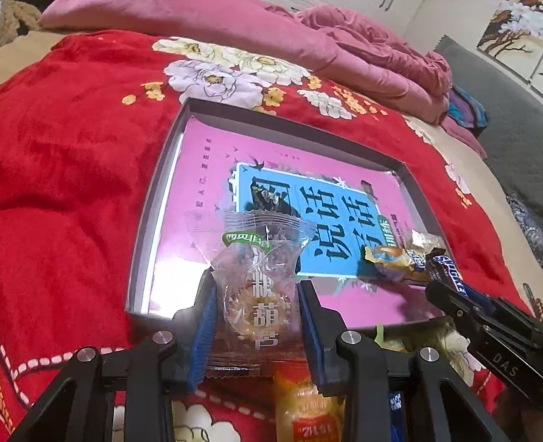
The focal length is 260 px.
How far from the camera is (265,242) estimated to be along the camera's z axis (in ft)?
0.381

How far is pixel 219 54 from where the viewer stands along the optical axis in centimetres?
41.1

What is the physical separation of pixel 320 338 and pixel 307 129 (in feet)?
0.859

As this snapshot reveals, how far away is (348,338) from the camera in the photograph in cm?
7.8

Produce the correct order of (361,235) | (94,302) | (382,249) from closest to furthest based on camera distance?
(94,302), (382,249), (361,235)

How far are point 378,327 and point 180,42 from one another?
1.758 feet

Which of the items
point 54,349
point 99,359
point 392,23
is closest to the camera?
point 99,359

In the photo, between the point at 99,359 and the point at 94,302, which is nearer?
the point at 99,359

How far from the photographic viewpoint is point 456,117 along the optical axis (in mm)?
1123

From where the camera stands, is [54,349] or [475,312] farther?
[475,312]

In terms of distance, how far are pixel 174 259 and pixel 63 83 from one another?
289mm

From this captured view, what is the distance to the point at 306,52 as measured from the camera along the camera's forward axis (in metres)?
0.545

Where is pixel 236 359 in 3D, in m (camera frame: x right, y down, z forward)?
(-0.016, 0.063, 0.108)

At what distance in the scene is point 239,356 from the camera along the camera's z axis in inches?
4.19

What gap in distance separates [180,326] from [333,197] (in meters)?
0.220

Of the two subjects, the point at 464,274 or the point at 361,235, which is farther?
the point at 464,274

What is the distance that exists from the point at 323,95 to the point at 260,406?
46.6cm

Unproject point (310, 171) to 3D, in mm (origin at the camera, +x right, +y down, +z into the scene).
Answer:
(44, -55, 286)

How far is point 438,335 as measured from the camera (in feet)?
0.682

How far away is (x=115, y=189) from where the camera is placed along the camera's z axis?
0.177 meters

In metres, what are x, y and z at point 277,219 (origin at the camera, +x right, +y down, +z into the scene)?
(0.003, -0.001, 0.123)

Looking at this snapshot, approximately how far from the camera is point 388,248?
0.722 ft

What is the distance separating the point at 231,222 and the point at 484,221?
0.527 m
